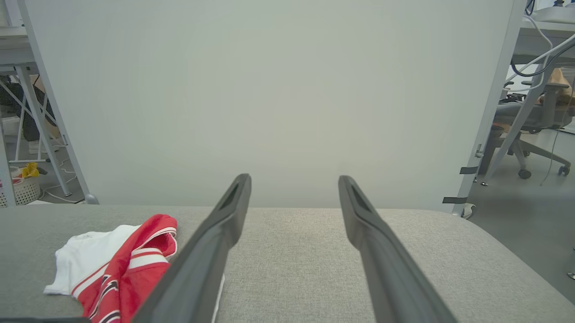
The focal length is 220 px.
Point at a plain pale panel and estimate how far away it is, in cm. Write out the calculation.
Position in the image: (270, 90)
Opposite edges: (58, 106), (485, 106)
Size in pixels = 485 − 58 = 427 px
Physical size ≈ 116.5 cm
Distance from the camera = focal length × physical size ÷ size in pixels = 220 × 116.5 ÷ 427 = 60.0 cm
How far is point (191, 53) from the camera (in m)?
0.538
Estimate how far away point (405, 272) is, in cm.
6.1
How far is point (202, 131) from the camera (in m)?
0.611
